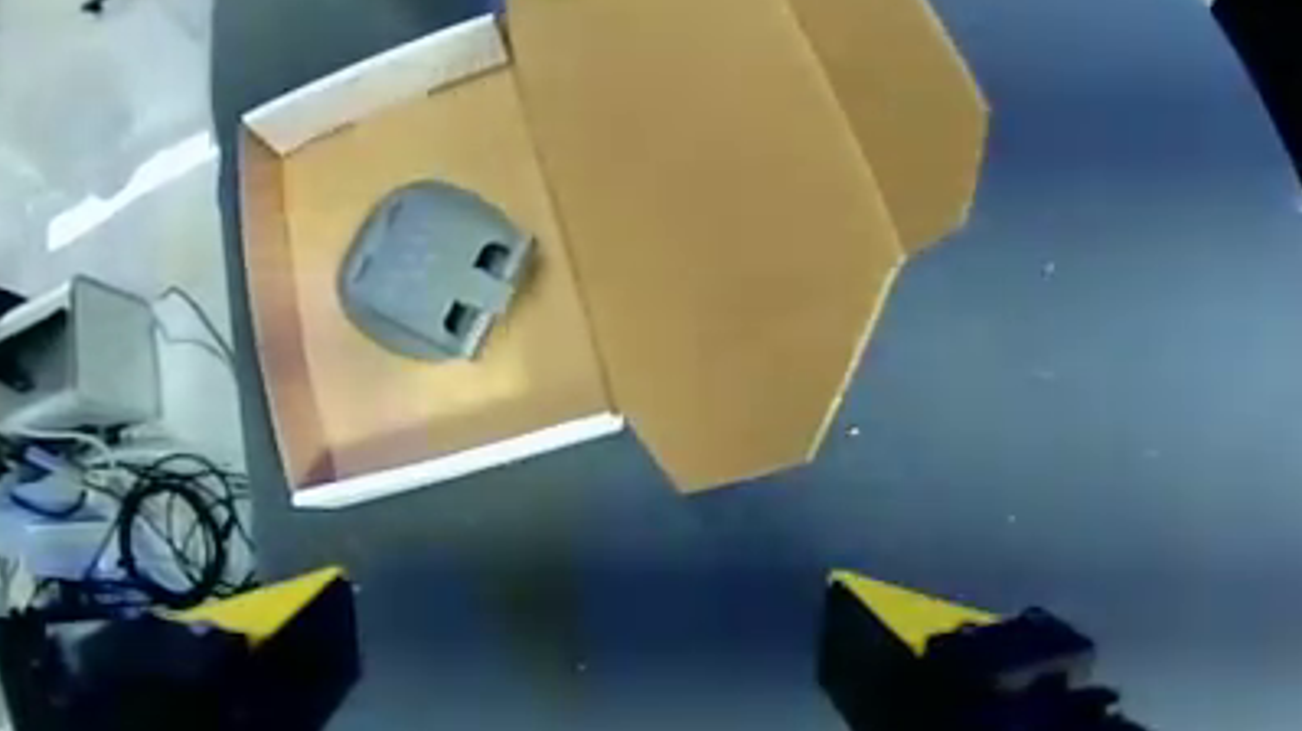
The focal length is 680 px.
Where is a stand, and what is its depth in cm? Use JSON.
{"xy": [438, 269], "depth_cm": 30.2}
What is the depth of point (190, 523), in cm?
96.8
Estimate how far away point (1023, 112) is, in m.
0.306
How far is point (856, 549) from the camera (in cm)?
27.2
